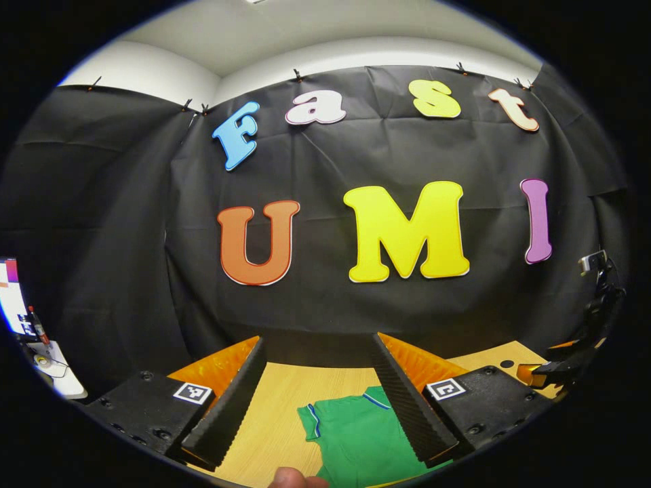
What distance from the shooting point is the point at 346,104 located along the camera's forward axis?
2.517 feet

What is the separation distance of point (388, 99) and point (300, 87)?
0.485 metres

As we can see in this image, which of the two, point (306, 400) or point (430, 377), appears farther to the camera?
point (306, 400)

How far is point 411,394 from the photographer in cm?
6.7

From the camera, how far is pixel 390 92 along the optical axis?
0.731 meters

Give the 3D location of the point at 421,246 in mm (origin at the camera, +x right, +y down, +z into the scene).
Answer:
(268, 7, 564)

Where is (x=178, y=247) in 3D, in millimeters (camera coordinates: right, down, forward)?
(-581, 14, 714)

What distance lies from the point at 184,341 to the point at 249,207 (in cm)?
67.0

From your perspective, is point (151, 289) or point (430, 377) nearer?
point (430, 377)

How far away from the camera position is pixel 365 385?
476 mm

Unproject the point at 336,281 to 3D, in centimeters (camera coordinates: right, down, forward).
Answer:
(3.0, 12.2, 61.1)

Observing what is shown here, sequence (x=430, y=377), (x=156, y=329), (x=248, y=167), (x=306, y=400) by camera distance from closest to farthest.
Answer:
(x=430, y=377) < (x=306, y=400) < (x=156, y=329) < (x=248, y=167)

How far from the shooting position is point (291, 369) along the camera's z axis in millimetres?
579

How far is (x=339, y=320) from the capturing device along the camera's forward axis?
1.937 ft

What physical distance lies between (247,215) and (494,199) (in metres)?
0.821

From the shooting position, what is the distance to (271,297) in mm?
643

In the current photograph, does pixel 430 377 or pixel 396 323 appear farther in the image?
pixel 396 323

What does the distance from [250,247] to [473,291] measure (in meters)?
0.716

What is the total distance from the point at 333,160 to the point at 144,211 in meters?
0.780

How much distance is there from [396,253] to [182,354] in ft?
2.929

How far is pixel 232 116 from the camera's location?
36.42 inches

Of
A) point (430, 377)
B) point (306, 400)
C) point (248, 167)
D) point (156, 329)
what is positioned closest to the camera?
point (430, 377)

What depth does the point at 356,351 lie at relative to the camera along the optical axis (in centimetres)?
58.2
